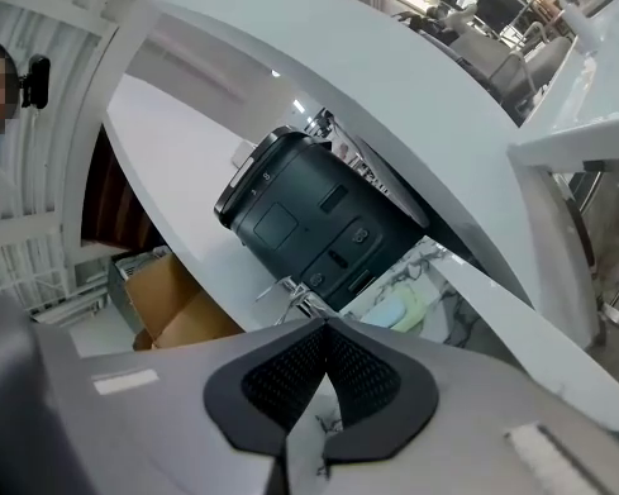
1. Not the pixel distance, the real one: how far is the surface at (463, 333) from the surface at (331, 172)?
59.6 centimetres.
2. Say whether the surface at (463, 333) is located less than 41 centimetres from the camera that shot this.
Yes.
3. How long would a straight line from the surface at (418, 71) to the surface at (233, 169) be?
188.8 centimetres.
4. What's the depth to the surface at (233, 169)?
177.9 centimetres.
5. For this image, determine the depth of the surface at (331, 172).
64.0 centimetres.
6. I need to know if the surface at (410, 139) is closer than 10 centimetres to the camera.
No.
